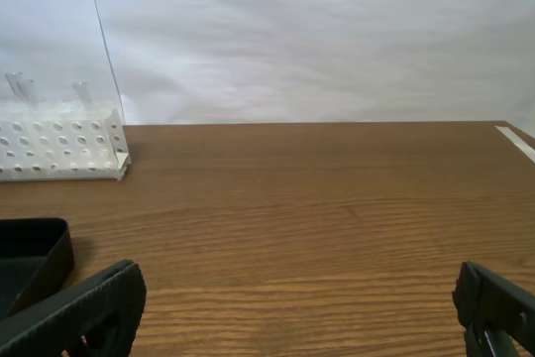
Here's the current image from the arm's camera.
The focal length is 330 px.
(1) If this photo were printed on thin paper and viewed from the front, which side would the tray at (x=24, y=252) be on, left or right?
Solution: left
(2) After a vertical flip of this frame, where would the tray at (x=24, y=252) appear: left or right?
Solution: left
